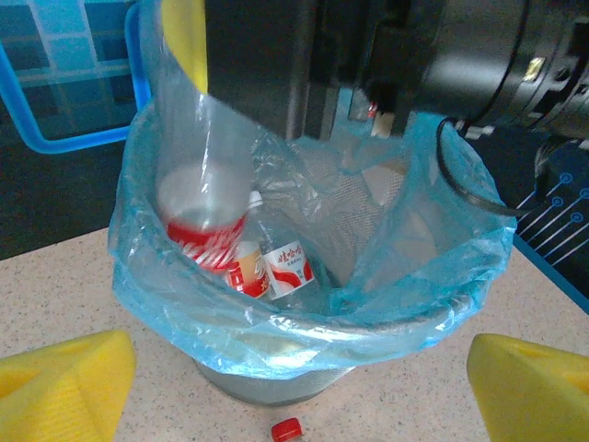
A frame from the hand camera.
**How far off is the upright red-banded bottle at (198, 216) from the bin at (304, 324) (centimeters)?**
8.6 centimeters.

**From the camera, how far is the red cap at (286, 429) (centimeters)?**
35.1 centimeters.

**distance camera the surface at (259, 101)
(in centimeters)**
12.1 centimeters.

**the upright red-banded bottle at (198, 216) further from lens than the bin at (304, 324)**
Yes.

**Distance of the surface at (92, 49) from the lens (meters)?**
0.336 meters.

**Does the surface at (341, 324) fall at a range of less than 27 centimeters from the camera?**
Yes.

